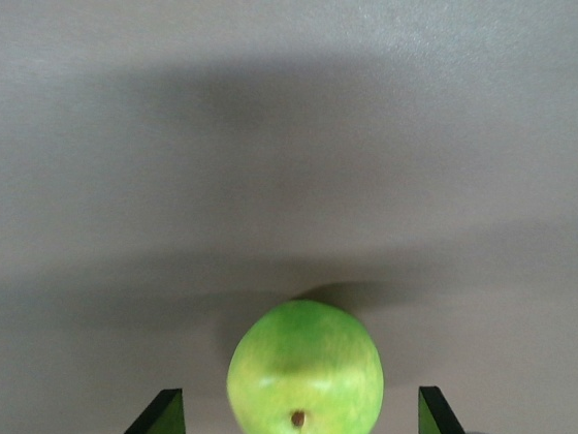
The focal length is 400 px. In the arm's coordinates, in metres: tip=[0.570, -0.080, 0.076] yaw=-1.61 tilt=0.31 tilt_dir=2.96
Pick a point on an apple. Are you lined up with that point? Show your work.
Apple: pixel (306, 379)
Where the gripper would land: (305, 359)
Offset right in the image: about 0.000 m
Offset up in the image: about -0.007 m
Image right, in the arm's axes = (cos(yaw), sin(yaw)) = (cos(-1.61), sin(-1.61)) = (-0.039, -0.999)
Image up, in the arm's axes = (-sin(yaw), cos(yaw)) = (0.999, -0.039)
Move = offset right * image right + offset up * image up = 0.000 * (-0.039, -0.999) + (-0.007) * (0.999, -0.039) = (-0.007, 0.000) m
Target = tip + move = (0.570, -0.080) + (-0.007, 0.000) = (0.563, -0.080) m
Length of the move = sqrt((-0.007)^2 + 0.000^2) = 0.007 m
Lined up (within 0.02 m)? 0.007 < 0.02, so yes
